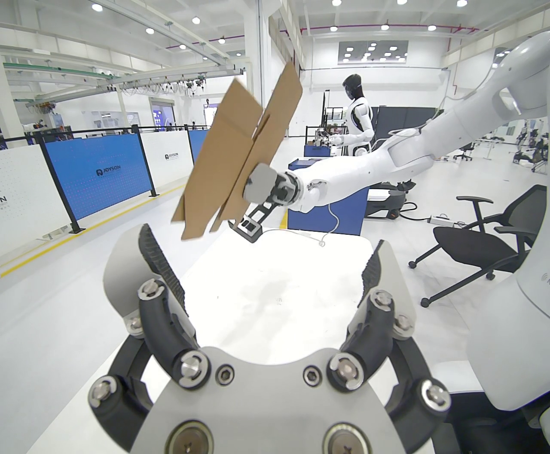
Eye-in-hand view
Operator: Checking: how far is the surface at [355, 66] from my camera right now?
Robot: 5.46 metres
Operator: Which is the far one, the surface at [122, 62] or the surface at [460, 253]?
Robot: the surface at [122, 62]
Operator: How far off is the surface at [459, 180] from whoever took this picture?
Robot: 3.97 metres
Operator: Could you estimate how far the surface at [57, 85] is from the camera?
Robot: 4.26 metres
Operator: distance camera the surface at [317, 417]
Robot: 0.05 metres
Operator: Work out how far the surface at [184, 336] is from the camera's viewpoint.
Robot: 0.07 metres
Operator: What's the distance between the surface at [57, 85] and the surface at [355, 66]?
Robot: 7.53 metres
